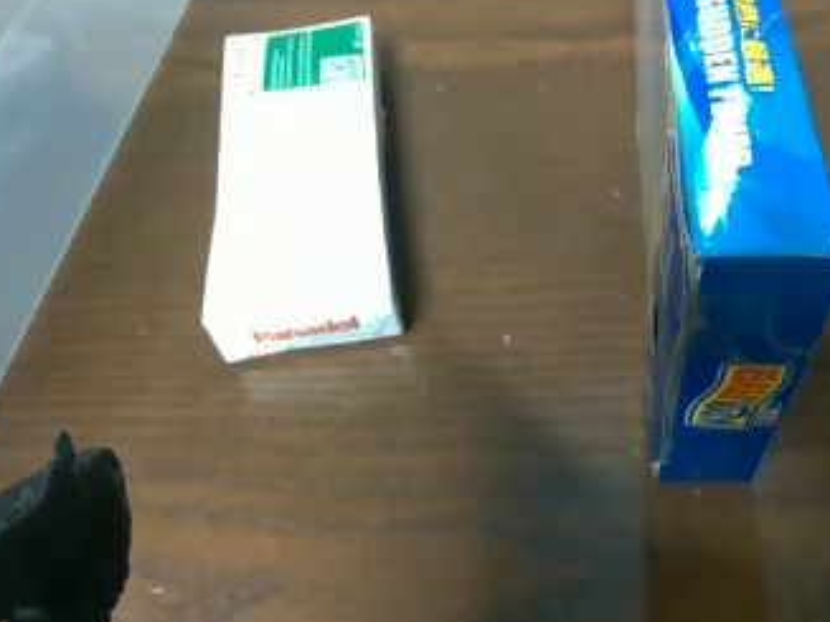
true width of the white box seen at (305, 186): 0.049 m.
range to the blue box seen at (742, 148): 0.140 m.
